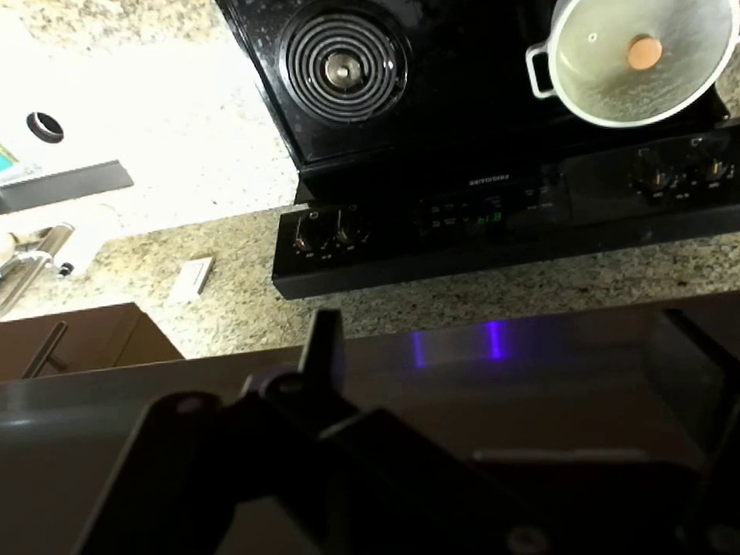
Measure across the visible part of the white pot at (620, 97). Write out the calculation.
Actual span ≈ 27.9 cm
Edges: (526, 63), (727, 63)
Span in pixels = 727 − 526 = 201 px
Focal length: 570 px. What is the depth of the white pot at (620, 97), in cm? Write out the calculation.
Depth = focal length × actual span ÷ span in pixels = 570 × 27.9 ÷ 201 = 79.1 cm
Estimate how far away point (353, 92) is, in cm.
100.8
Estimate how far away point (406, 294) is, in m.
0.936
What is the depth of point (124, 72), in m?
1.078
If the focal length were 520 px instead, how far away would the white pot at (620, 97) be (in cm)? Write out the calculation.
Depth = focal length × actual span ÷ span in pixels = 520 × 27.9 ÷ 201 = 72.2 cm
